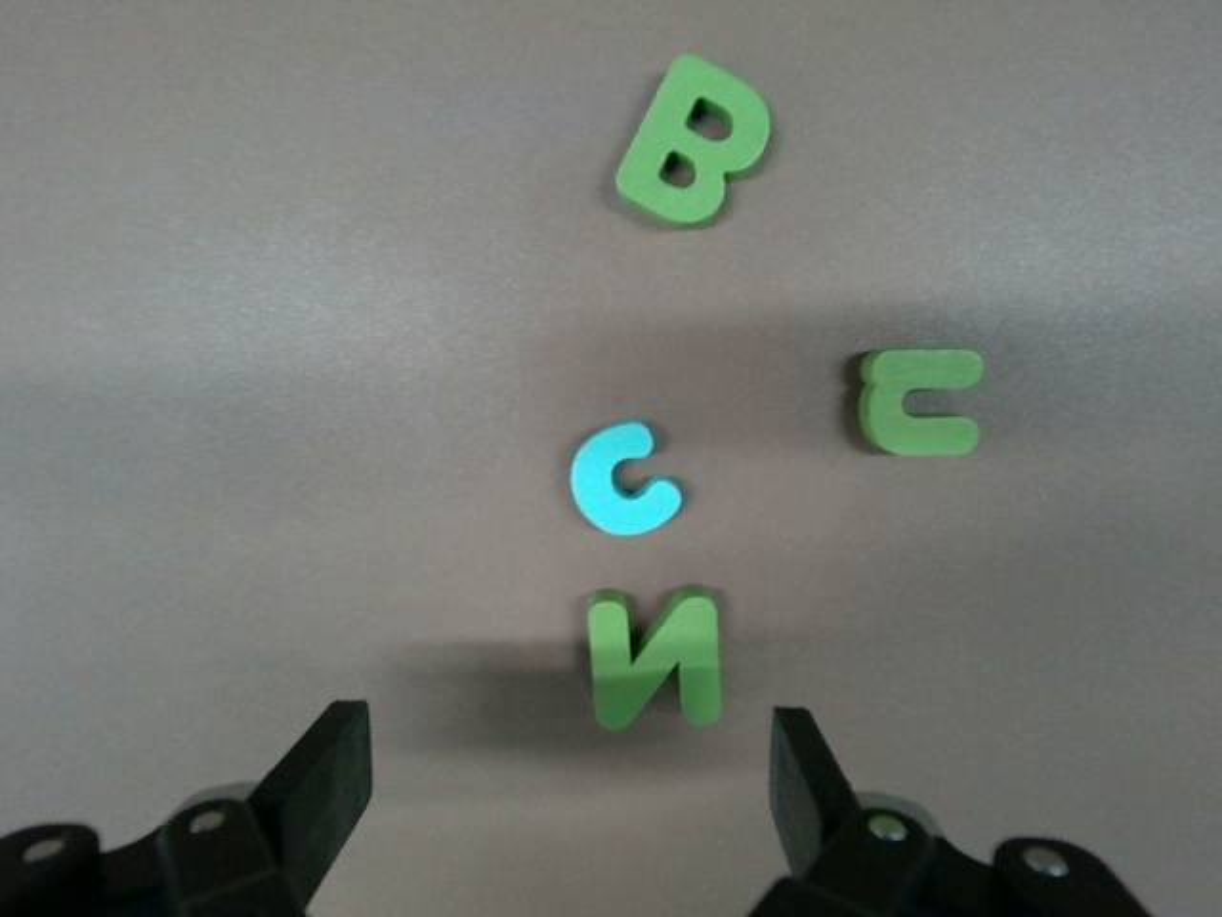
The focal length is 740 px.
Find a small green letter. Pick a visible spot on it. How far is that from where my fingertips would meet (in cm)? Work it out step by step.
Where the fingertips would meet: at (570, 746), depth ~ 16.4 cm
Small green letter: at (694, 86), depth ~ 15.1 cm
Ahead = object depth - fingertip depth = 15.1 - 16.4 = -1.3 cm
Right of the fingertips ~ 2.6 cm
Down from the fingertips ~ -14.0 cm
Total distance = sqrt(ahead**2 + right**2 + down**2) = sqrt((-1.3)**2 + 2.6**2 + (-14.0)**2) = 14.3 cm
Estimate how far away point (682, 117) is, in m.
0.152
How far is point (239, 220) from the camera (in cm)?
16.5
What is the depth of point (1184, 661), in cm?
17.5
